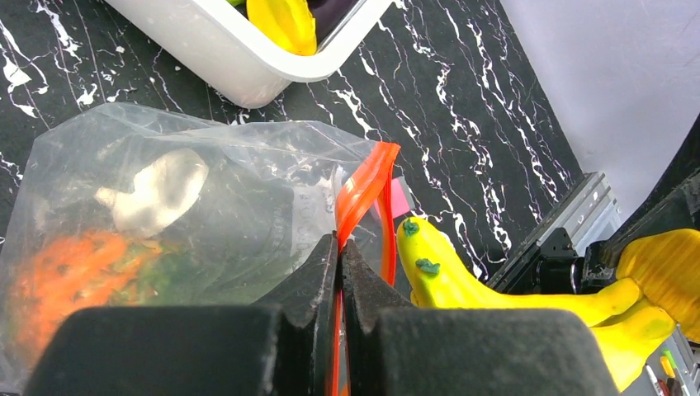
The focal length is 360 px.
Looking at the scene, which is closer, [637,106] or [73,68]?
[73,68]

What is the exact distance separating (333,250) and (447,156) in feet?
1.353

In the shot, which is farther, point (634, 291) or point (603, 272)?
point (603, 272)

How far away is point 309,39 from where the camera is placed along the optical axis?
312 mm

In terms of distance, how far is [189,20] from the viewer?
25.3 centimetres

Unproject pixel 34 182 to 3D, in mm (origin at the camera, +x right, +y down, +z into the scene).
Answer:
(-241, -15, 275)

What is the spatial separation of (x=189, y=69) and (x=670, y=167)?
38.6 cm

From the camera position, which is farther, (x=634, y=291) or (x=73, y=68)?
(x=73, y=68)

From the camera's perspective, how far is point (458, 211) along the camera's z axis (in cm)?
49.6

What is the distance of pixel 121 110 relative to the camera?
12.29 inches

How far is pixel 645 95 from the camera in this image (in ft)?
1.888

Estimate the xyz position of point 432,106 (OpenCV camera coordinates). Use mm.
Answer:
(124, -133, 500)

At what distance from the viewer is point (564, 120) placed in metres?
0.662

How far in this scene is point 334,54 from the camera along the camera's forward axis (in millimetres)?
257

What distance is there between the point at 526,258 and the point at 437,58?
332 millimetres

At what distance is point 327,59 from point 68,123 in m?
0.223

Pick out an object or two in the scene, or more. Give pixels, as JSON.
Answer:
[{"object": "red-orange zipper strip", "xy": [363, 186]}, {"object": "clear floppy zip-top bag", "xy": [206, 190]}]

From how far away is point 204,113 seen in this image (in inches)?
13.72
